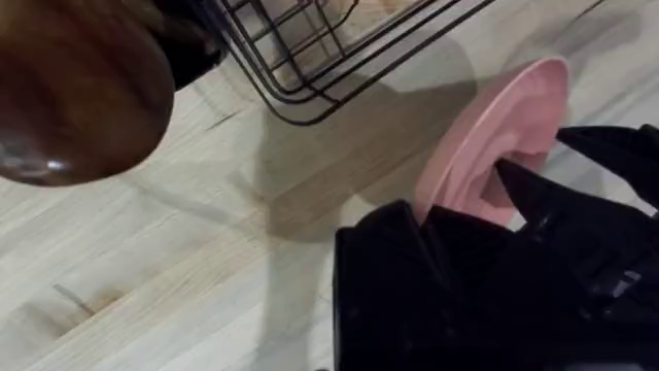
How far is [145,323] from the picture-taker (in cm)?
38.6

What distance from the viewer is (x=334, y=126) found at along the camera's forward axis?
371 millimetres

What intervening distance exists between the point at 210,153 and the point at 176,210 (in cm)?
6.5

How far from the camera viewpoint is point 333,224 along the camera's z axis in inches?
15.89

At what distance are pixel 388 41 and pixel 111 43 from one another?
0.914 ft

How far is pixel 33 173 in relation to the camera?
10.9 cm

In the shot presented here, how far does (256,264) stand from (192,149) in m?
0.136

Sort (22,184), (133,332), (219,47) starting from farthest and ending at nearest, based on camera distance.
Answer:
1. (133,332)
2. (22,184)
3. (219,47)

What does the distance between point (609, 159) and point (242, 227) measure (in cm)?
32.9

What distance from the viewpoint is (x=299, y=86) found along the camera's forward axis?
35.1 cm

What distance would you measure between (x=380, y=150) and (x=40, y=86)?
0.312 meters

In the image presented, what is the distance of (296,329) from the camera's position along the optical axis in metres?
0.433

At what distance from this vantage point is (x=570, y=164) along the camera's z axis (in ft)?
1.497

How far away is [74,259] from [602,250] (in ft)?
1.400

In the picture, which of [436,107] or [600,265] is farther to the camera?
[436,107]

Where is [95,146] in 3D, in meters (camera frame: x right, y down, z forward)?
(-0.070, -0.013, 0.114)

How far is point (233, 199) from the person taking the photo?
1.211 ft

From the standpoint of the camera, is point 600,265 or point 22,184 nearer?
point 600,265

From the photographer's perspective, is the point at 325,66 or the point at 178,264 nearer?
the point at 325,66

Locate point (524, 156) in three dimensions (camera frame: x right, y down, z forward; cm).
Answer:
(13.2, -2.2, 25.0)

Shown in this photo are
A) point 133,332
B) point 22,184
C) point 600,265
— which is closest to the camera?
point 600,265

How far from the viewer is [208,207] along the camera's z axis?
1.200 ft

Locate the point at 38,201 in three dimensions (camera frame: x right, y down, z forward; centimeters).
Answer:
(-25.2, 1.1, 32.8)
